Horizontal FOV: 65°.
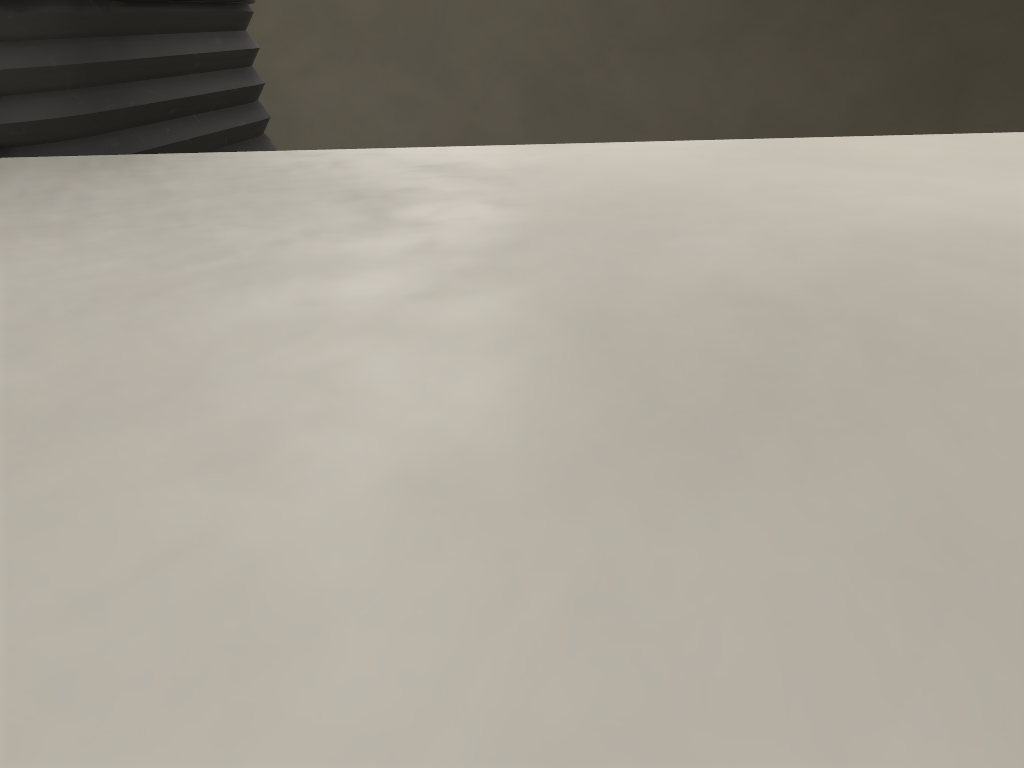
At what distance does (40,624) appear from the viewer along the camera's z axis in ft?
0.297

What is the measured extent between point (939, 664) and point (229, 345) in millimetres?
144

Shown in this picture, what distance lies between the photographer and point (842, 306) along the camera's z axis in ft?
0.582

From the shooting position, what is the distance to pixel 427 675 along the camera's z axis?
8.0 cm

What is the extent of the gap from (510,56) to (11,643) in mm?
3490

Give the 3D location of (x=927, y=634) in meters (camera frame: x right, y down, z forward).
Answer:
(0.042, 0.026, 0.082)

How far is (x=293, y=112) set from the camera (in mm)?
3570

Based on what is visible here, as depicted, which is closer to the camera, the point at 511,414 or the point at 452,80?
the point at 511,414

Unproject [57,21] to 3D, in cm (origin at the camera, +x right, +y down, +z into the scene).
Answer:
(-33.1, -26.4, 58.7)

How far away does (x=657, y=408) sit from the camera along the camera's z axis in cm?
13.4

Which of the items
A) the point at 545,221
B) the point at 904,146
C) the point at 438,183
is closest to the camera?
the point at 545,221

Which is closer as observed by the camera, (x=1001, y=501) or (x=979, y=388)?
(x=1001, y=501)

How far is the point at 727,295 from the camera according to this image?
18.8 cm

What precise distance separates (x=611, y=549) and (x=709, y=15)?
3.407 m

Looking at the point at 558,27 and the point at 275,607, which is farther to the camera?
the point at 558,27

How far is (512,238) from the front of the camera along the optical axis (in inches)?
9.93

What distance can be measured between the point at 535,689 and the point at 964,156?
0.364 m

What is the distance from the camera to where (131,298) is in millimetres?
211

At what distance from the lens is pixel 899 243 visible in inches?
8.82

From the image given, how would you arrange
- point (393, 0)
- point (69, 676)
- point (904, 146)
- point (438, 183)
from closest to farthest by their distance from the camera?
point (69, 676), point (438, 183), point (904, 146), point (393, 0)

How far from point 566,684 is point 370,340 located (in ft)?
0.352

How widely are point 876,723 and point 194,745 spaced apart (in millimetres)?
62

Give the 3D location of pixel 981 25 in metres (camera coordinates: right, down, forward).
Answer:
(1.711, -1.307, 2.936)
